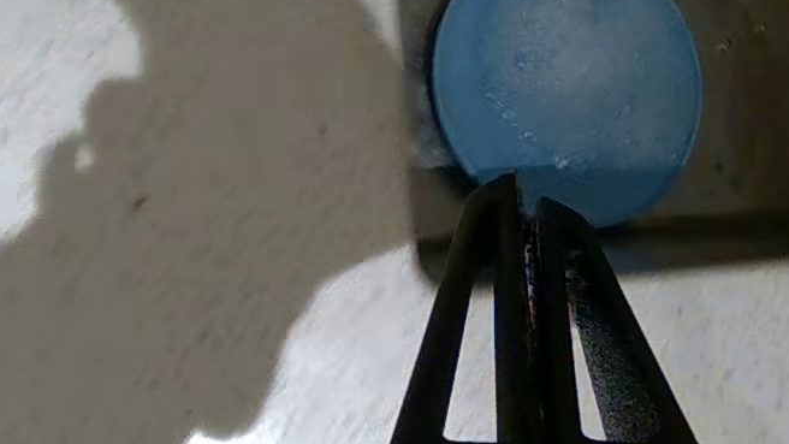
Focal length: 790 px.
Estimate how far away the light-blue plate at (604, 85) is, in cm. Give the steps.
True span: about 20.0 cm
Edge pixels: (433, 35), (700, 114)
Span in pixels = sqrt((700 - 433)^2 + (114 - 35)^2) = 278 px
Distance = focal length * true span / span in pixels = 790 * 20.0 / 278 = 56.8 cm
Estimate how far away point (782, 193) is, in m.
0.604
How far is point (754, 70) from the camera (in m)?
0.605
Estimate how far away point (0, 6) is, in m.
0.250
